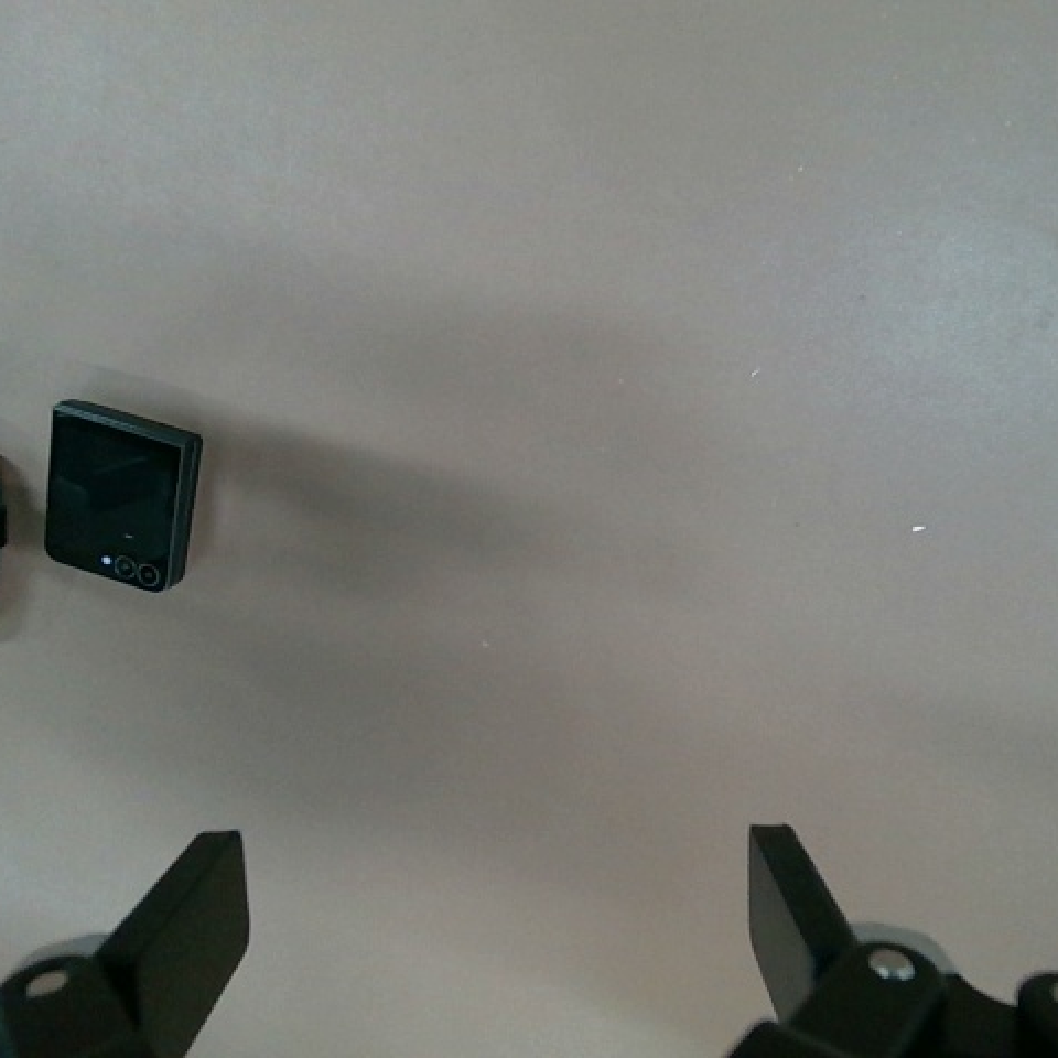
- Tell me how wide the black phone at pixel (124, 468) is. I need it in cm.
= 7.4
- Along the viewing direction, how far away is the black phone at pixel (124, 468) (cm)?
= 41.4
